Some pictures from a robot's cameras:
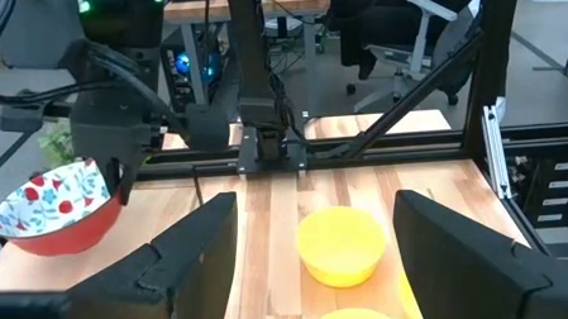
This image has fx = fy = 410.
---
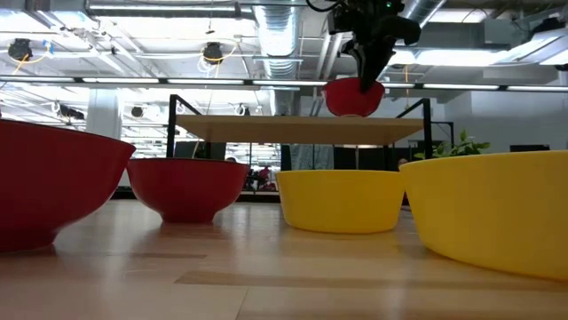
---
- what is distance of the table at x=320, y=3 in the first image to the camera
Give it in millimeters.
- 1780 millimetres
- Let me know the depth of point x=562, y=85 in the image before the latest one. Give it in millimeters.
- 2600 millimetres
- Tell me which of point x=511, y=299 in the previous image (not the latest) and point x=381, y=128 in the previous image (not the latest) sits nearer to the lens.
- point x=511, y=299 in the previous image (not the latest)
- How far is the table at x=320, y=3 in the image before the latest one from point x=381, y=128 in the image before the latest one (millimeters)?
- 1231 millimetres
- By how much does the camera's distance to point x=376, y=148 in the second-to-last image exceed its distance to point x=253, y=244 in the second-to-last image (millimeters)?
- 155 millimetres
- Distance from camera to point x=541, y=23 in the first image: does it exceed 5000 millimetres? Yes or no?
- no
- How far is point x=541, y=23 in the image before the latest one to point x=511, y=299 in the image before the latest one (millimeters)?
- 4190 millimetres
